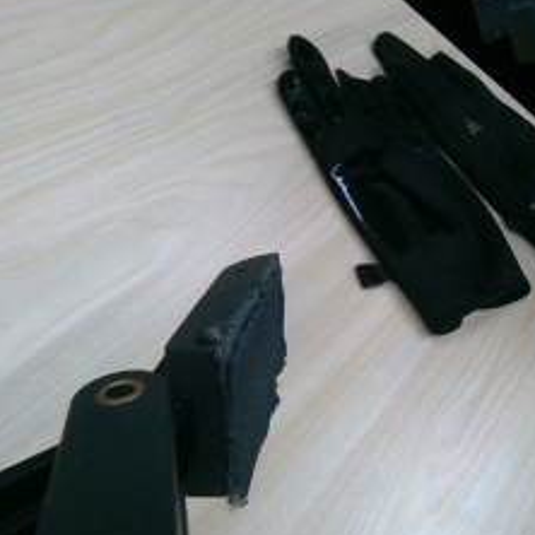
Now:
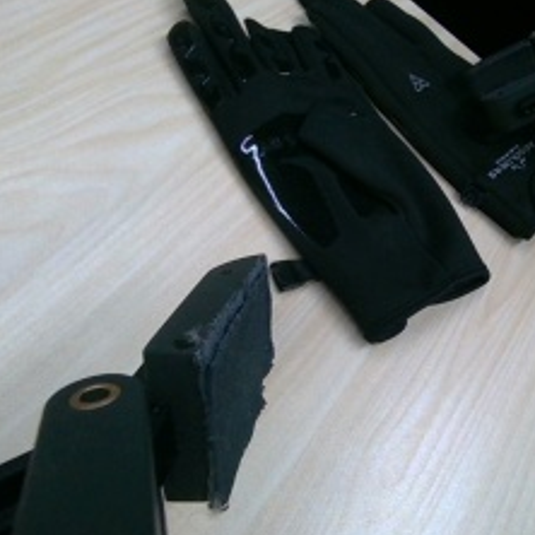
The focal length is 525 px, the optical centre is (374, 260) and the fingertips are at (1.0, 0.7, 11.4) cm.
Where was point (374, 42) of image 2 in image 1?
[437, 90]
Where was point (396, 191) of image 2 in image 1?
[454, 213]
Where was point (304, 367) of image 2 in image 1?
[381, 349]
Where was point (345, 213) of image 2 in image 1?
[415, 229]
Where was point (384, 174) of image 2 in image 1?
[444, 199]
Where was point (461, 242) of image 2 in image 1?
[507, 258]
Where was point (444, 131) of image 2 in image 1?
[494, 168]
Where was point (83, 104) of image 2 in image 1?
[216, 132]
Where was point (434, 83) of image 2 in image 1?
[486, 126]
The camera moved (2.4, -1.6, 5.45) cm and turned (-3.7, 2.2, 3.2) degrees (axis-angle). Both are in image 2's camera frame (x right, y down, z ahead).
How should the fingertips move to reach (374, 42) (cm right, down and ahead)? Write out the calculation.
Same point in image 1: (437, 90)
Lens distortion: small
Corrected for the turn = (437, 90) rotated by (3.7, -2.2, -3.2) degrees = (407, 50)
Disparity in x = 407 - 374 = 33 px
Pixels from centre = 407 - 374 = 33 px
Depth = (focal length · move right - pixels from centre · move ahead) / disparity = (525 · 2.4 - 33 · 5.45) / 33 = (1260 - 179.85) / 33 = 1080.15 / 33 = 32.7 cm
Right of the camera = (x - centre x) · depth / focal length = (374 - 374) · 32.7 / 525 = 0.0 cm
Down from the camera = (y - centre y) · depth / focal length = (42 - 260) · 32.7 / 525 = -13.6 cm
Offset = (right, down, depth) - fingertips = (0.0, -13.6, 32.7) - (1.0, 0.7, 11.4) = (-1.0, -14.3, 21.3) cm
Between the fingers? no
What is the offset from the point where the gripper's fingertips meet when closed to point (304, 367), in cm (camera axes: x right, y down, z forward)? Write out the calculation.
Same point in image 1: (381, 349)
Lens distortion: small
Corrected for the turn = (381, 349) rotated by (3.7, -2.2, -3.2) degrees = (365, 315)
Disparity in x = 365 - 304 = 61 px
Pixels from centre = 365 - 374 = -9 px
Depth = (focal length · move right - pixels from centre · move ahead) / disparity = (525 · 2.4 - (-9) · 5.45) / 61 = (1260 - (-49.05)) / 61 = 1309.05 / 61 = 21.5 cm
Right of the camera = (x - centre x) · depth / focal length = (304 - 374) · 21.5 / 525 = -2.9 cm
Down from the camera = (y - centre y) · depth / focal length = (367 - 260) · 21.5 / 525 = 4.4 cm
Offset = (right, down, depth) - fingertips = (-2.9, 4.4, 21.5) - (1.0, 0.7, 11.4) = (-3.9, 3.7, 10.1) cm
Between the fingers? no
